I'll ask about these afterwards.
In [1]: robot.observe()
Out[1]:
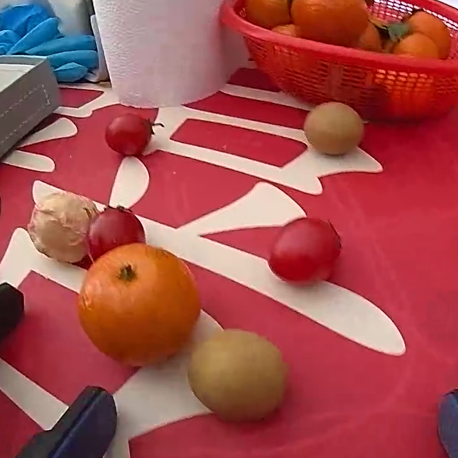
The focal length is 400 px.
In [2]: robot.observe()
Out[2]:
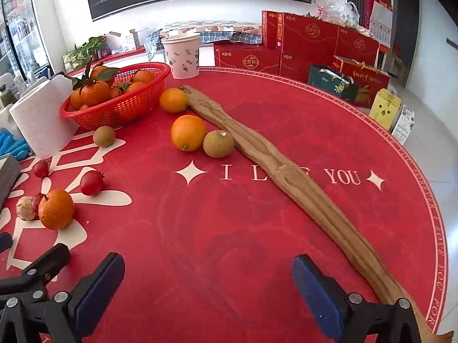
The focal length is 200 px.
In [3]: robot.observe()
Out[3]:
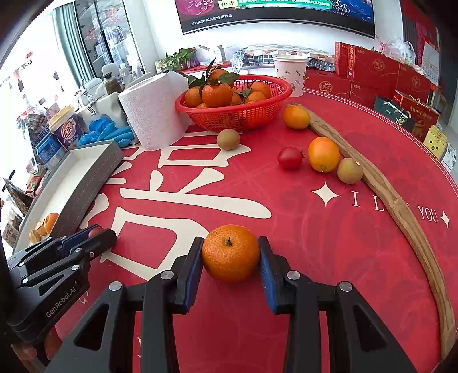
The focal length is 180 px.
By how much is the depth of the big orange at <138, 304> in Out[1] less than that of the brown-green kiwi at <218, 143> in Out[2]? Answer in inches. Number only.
2.6
